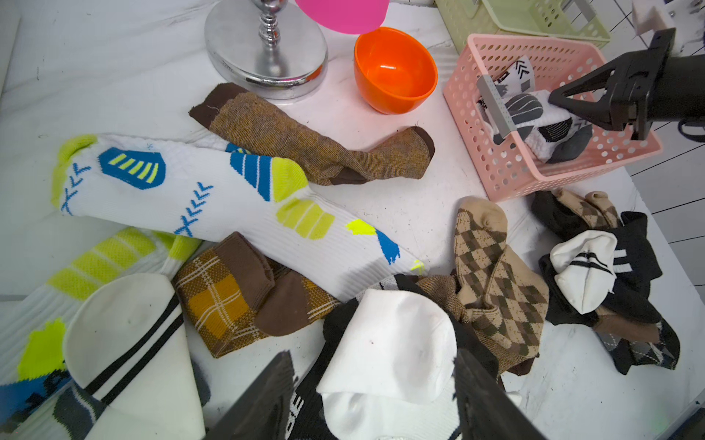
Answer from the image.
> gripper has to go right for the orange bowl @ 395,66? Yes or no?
Yes
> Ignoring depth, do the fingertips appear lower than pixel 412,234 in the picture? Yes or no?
Yes
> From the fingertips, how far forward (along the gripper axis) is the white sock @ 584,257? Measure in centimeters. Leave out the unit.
18.8
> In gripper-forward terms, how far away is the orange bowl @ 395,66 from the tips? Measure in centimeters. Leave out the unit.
34.0
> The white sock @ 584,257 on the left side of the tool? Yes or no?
No
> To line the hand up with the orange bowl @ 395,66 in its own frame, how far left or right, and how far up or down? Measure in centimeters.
right: 4.3 and up: 11.2
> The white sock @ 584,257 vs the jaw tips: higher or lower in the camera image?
Higher
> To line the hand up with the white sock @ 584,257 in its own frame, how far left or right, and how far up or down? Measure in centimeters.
right: 26.7 and down: 8.6
